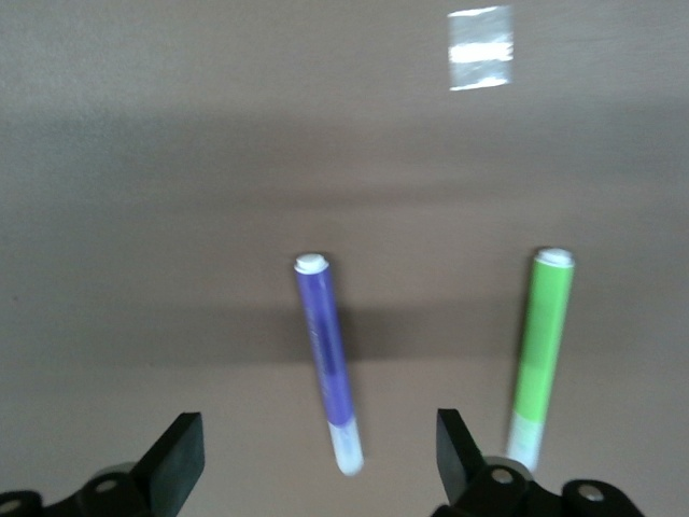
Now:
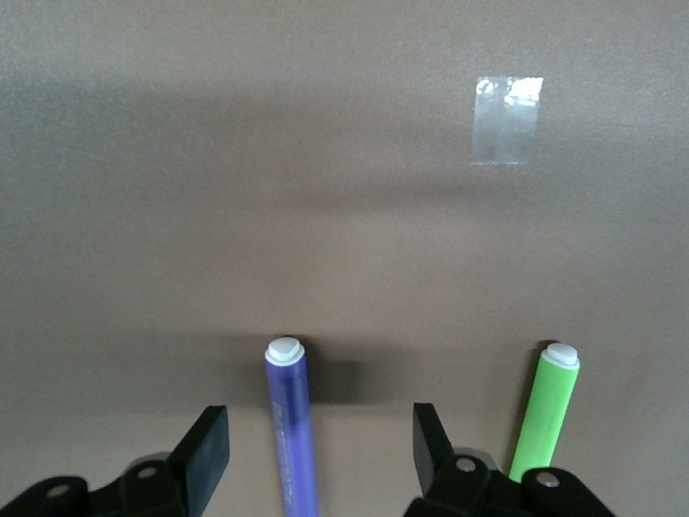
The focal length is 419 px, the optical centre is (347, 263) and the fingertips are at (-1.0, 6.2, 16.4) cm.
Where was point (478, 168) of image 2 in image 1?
[461, 93]
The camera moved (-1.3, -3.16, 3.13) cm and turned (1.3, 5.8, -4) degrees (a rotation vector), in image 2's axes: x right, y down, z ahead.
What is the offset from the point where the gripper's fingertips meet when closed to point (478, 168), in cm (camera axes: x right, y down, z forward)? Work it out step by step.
In image 1: (461, 93)
Lens distortion: small
Without the rotation = (461, 93) rotated by (-1.3, -5.8, 4) degrees = (427, 114)
Shift in y = 114 - 168 = -54 px
Pixels from centre = 114 - 263 = -149 px
Depth = (focal length * move down - pixels from centre * move ahead) / shift = (419 * (-3.16) - (-149) * 3.13) / (-54) = (-1324.04 - (-466.37)) / (-54) = -857.67 / (-54) = 15.9 cm
Right of the camera = (x - centre x) * depth / focal length = (478 - 347) * 15.9 / 419 = 5.0 cm
Down from the camera = (y - centre y) * depth / focal length = (168 - 263) * 15.9 / 419 = -3.6 cm
From the fingertips = (right, down, depth) - fingertips = (5.0, -3.6, 15.9) - (-1.0, 6.2, 16.4) = (6.0, -9.8, -0.5) cm
Between the fingers? no
